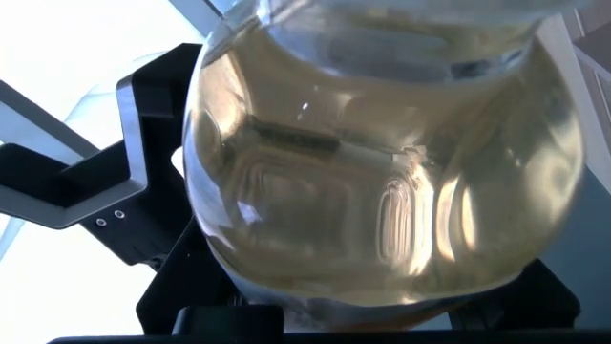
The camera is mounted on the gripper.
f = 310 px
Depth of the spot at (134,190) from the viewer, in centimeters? around 23 cm
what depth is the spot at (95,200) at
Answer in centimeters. around 24 cm
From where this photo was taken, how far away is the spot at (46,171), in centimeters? around 24 cm
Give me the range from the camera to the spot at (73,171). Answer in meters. around 0.24 m
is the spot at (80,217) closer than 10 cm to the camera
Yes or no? no
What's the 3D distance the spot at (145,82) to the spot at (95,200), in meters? around 0.11 m
